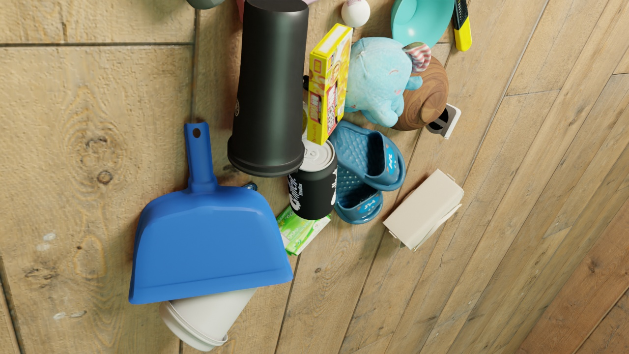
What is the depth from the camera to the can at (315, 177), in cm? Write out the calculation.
Edges: (303, 135), (300, 218)
Actual span parallel to the image plane ~ 13.5 cm
Span in the image = sqrt((303 - 300)**2 + (218 - 135)**2) = 83 px
Focal length ~ 450 px
Distance from the camera = focal length * actual span / span in the image = 450 * 13.5 / 83 = 73.2 cm
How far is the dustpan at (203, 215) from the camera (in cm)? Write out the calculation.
Edges: (203, 122), (203, 296)
Actual span parallel to the image plane ~ 24.9 cm
Span in the image = 296 - 122 = 174 px
Distance from the camera = focal length * actual span / span in the image = 450 * 24.9 / 174 = 64.4 cm
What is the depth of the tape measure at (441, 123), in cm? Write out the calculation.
Edges: (448, 103), (433, 133)
Actual span parallel to the image plane ~ 6.6 cm
Span in the image = sqrt((448 - 433)**2 + (133 - 103)**2) = 34 px
Distance from the camera = focal length * actual span / span in the image = 450 * 6.6 / 34 = 87.4 cm
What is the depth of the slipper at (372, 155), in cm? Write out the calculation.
Edges: (333, 130), (404, 179)
Actual span parallel to the image plane ~ 15.2 cm
Span in the image = sqrt((404 - 333)**2 + (179 - 130)**2) = 86 px
Distance from the camera = focal length * actual span / span in the image = 450 * 15.2 / 86 = 79.5 cm
